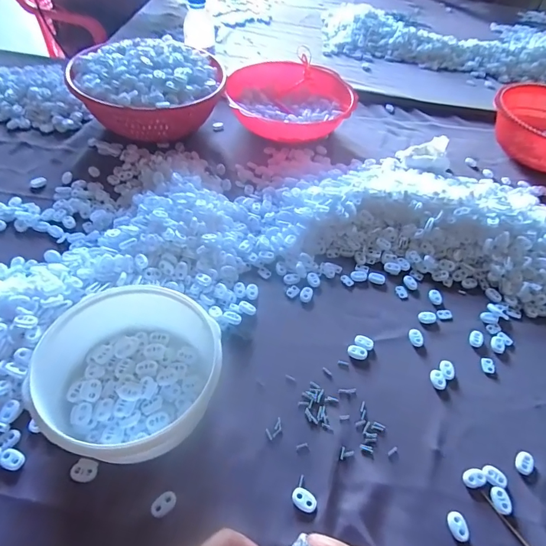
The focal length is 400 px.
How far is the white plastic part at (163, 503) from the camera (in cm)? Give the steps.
Endpoints: (152, 515), (175, 494)
True span ≈ 2.8 cm
Span in pixels = √((175 - 152)² + (515 - 494)²) = 31 px
Distance = focal length · true span / span in pixels = 400 · 2.8 / 31 = 36.1 cm
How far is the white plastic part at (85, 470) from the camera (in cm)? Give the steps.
Endpoints: (70, 470), (98, 470)
True span ≈ 2.5 cm
Span in pixels = 98 - 70 = 28 px
Distance = focal length · true span / span in pixels = 400 · 2.5 / 28 = 35.7 cm
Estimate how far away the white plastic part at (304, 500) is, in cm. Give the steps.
Endpoints: (292, 492), (316, 509)
True span ≈ 2.7 cm
Span in pixels = √((316 - 292)² + (509 - 492)²) = 29 px
Distance = focal length · true span / span in pixels = 400 · 2.7 / 29 = 37.2 cm
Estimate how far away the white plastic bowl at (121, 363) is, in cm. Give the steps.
Endpoints: (27, 371), (221, 371)
True span ≈ 19.2 cm
Span in pixels = 221 - 27 = 194 px
Distance = focal length · true span / span in pixels = 400 · 19.2 / 194 = 39.6 cm
